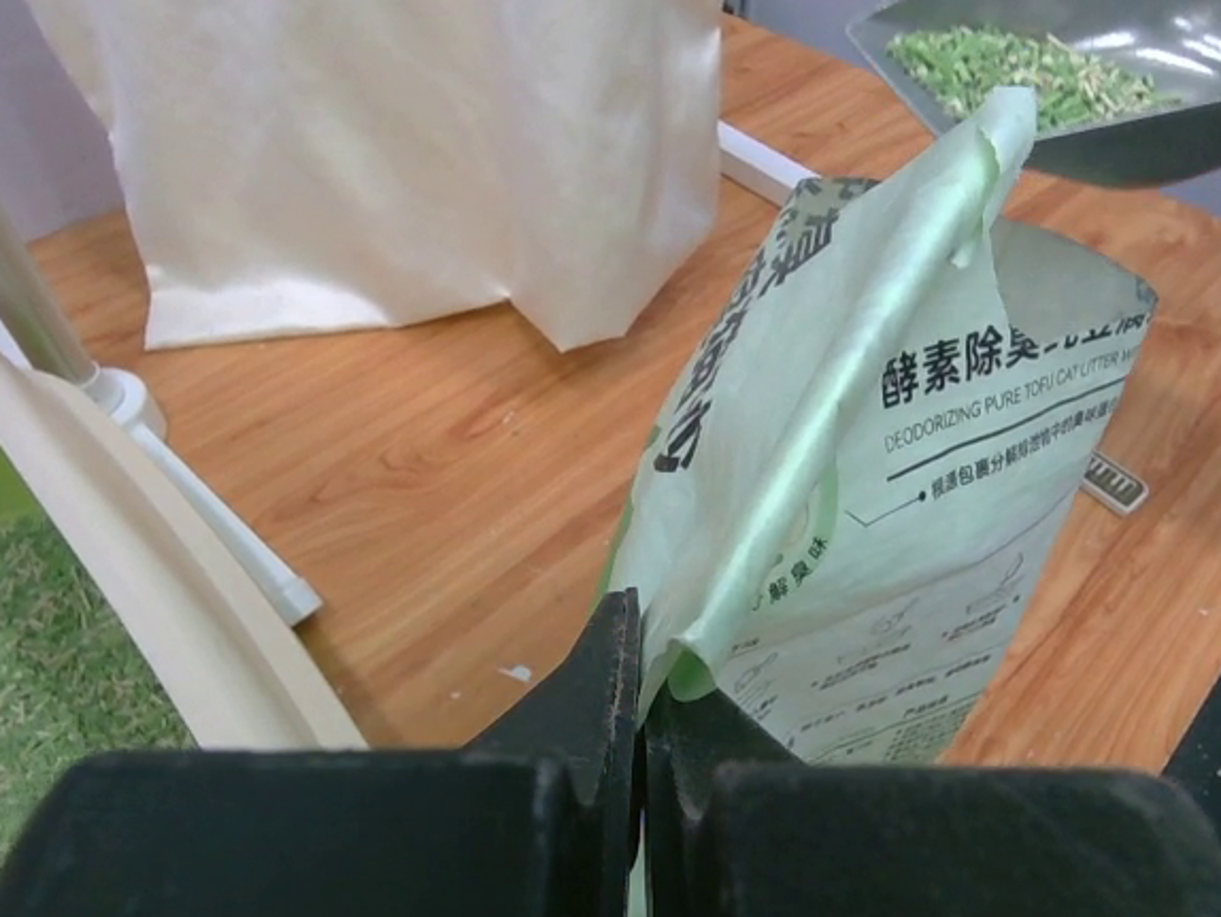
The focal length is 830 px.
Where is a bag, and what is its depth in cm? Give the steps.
Position in the image: (356, 164)
Edge pixels: (120, 174), (715, 174)
Size in pixels = 715 − 120 = 595 px
Physical size ≈ 33.6 cm
Depth = focal length × physical size ÷ size in pixels = 830 × 33.6 ÷ 595 = 46.9 cm
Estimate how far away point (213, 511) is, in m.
0.39
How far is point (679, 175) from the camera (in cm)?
44.1
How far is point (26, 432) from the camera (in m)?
0.25
